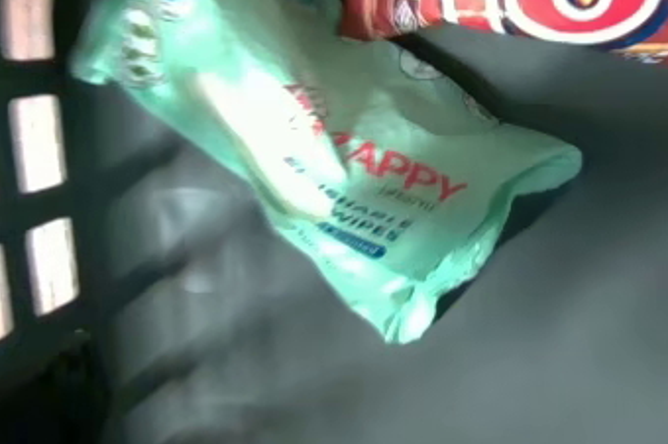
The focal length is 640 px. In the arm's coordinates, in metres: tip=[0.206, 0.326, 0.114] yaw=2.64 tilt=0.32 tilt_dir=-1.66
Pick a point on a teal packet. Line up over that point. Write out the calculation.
Teal packet: pixel (386, 169)
Going straight down, the gripper lands at: (431, 273)
Offset right in the picture ≈ -0.011 m
Offset up in the picture ≈ 0.022 m
Picture right, in the arm's axes = (cos(yaw), sin(yaw)) = (cos(2.64), sin(2.64)) = (-0.877, 0.481)
Picture up, in the arm's axes = (-sin(yaw), cos(yaw)) = (-0.481, -0.877)
Move = offset right · picture right + offset up · picture up = -0.011 · (-0.877, 0.481) + 0.022 · (-0.481, -0.877) = (-0.001, -0.025) m
Target = tip + move = (0.206, 0.326) + (-0.001, -0.025) = (0.205, 0.301) m
Length of the move = √((-0.001)² + (-0.025)²) = 0.025 m
Lined up to begin with (within 0.02 m)? 0.025 ≥ 0.02, so no
